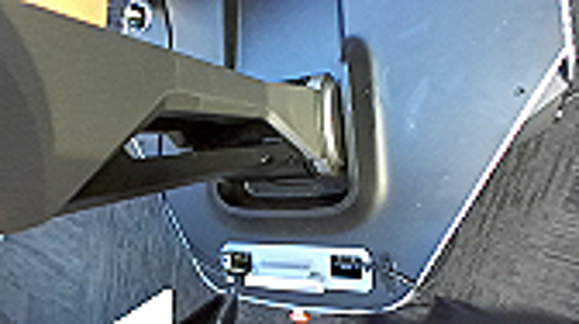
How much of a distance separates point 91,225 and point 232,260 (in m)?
0.849

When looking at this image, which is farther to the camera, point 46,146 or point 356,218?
point 356,218

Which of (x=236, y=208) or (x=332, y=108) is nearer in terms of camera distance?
(x=332, y=108)

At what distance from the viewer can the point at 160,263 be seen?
93.7cm

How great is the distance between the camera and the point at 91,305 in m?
1.100

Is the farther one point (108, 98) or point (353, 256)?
point (353, 256)

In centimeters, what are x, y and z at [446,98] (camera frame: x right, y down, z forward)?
(19.1, -7.7, 34.7)

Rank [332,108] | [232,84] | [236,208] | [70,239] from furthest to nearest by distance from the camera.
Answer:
[70,239]
[236,208]
[332,108]
[232,84]

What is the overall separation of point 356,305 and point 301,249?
3.84 inches

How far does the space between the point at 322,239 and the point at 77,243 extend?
1.078 m

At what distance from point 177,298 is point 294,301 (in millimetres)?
646

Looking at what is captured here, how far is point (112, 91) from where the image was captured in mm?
124

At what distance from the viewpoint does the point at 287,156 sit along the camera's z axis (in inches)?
12.38

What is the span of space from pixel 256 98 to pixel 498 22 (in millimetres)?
293

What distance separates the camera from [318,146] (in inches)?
12.95

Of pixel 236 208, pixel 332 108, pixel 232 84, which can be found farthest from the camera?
pixel 236 208

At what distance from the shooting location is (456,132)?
34.2 centimetres

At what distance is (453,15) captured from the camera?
34.7cm

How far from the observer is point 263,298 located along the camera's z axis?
43.1cm

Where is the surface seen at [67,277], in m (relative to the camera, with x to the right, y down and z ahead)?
(-0.820, 0.432, 1.144)

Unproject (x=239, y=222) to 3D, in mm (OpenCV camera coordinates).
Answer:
(-63, 87, 453)

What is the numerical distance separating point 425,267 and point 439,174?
110 mm

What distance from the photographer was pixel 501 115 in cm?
32.6
